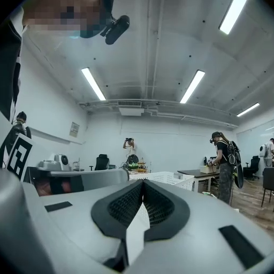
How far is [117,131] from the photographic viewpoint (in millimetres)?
3458

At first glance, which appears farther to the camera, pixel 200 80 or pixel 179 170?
pixel 179 170

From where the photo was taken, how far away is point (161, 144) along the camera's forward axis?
125.75 inches

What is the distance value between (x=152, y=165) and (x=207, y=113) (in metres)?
3.749

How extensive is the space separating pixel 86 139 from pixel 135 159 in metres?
2.629

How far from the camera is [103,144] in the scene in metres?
3.360

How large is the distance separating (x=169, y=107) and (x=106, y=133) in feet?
9.813

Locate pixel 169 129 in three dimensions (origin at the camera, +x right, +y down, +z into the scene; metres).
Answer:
(1.398, -0.318, 3.303)

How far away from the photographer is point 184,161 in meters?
2.948

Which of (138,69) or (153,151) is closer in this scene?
(138,69)

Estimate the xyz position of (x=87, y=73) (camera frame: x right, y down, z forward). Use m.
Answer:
(-1.161, -1.476, 1.448)

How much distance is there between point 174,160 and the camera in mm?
2995

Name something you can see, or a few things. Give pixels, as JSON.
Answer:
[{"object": "person", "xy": [224, 165]}]

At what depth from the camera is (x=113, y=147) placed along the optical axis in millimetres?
3312

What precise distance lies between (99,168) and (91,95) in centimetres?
284.3

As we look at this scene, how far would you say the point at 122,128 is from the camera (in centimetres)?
347.2

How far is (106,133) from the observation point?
136.57 inches

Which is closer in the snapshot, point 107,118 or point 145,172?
point 145,172
